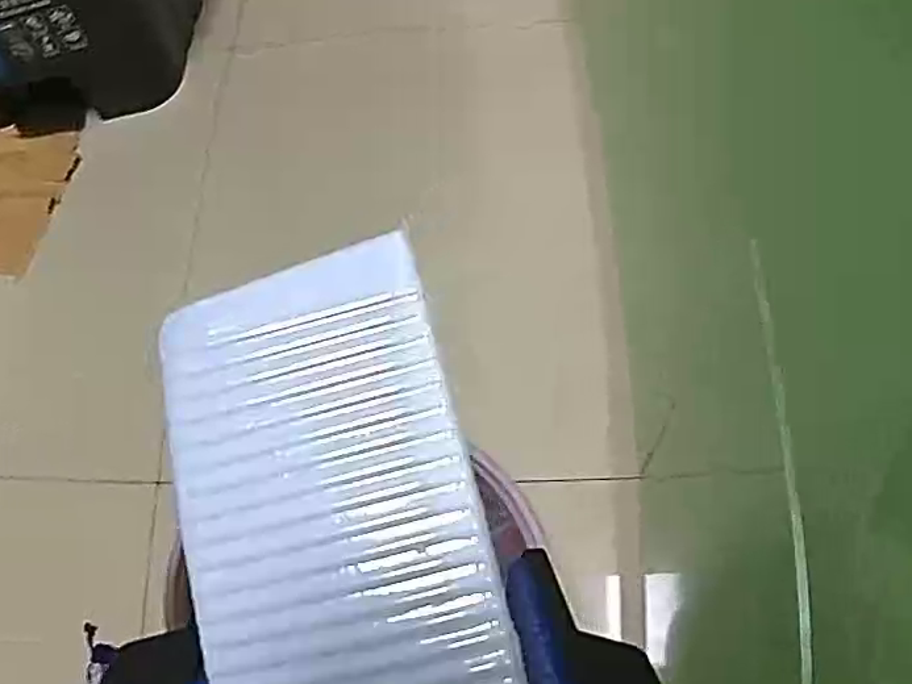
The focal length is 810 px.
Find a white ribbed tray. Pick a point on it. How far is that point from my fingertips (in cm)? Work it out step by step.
Where the fingertips would meet: pixel (379, 598), depth: about 12.9 cm
White ribbed tray: pixel (355, 630), depth: about 8.8 cm
Forward = object depth - fingertip depth = 8.8 - 12.9 = -4.1 cm
Right of the fingertips: about -0.3 cm
Down from the fingertips: about -0.8 cm
Distance = sqrt(forward^2 + right^2 + down^2) = sqrt((-4.1)^2 + (-0.3)^2 + (-0.8)^2) = 4.2 cm
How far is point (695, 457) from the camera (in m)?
0.447
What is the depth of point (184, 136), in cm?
96.7
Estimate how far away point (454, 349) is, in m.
0.786
